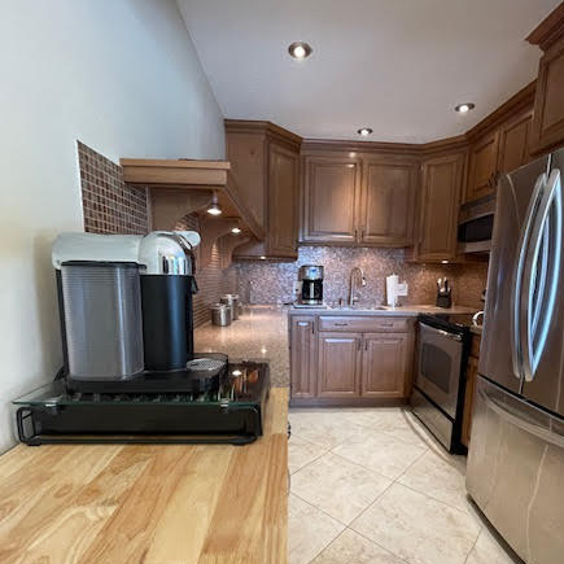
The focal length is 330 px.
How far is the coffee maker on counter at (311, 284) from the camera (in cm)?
311.7
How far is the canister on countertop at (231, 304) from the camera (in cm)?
226.3
